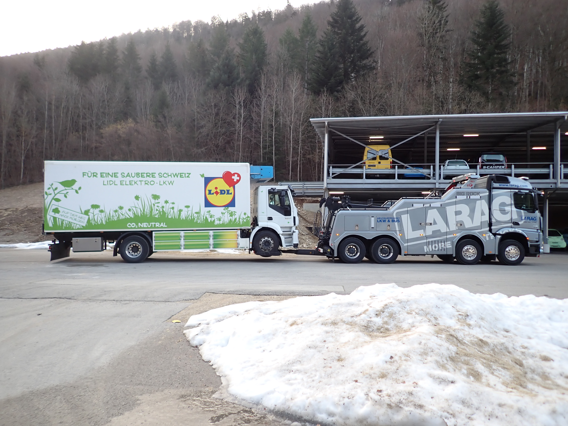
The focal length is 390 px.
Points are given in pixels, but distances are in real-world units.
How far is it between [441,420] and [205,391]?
7.27 ft

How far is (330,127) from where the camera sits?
2470 cm

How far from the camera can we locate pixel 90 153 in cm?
5538

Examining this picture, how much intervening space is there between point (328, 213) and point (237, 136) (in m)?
35.8

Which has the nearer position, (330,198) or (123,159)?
(330,198)

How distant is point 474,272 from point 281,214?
7.26m

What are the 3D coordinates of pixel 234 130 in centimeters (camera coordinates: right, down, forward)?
(-629, -1057, 5022)

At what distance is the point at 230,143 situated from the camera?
166ft

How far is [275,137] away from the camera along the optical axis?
46938 millimetres

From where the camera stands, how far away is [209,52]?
62156 millimetres

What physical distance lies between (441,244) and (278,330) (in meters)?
12.0

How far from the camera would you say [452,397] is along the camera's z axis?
3189 millimetres

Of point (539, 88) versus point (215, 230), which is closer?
point (215, 230)

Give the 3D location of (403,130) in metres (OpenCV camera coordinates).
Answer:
(7.83, -5.41, 25.77)

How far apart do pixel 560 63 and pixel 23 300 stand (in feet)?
185

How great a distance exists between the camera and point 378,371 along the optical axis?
3629 mm

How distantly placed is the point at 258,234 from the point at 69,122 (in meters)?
52.2

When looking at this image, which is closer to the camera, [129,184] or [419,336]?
[419,336]

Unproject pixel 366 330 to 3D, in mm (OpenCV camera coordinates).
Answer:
(987, 1403, 4680)

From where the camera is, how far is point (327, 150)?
2336 centimetres

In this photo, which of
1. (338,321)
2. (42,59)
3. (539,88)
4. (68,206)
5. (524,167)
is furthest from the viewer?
(42,59)

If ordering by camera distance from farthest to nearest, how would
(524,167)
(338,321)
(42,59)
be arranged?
(42,59)
(524,167)
(338,321)

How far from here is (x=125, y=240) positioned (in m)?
15.4
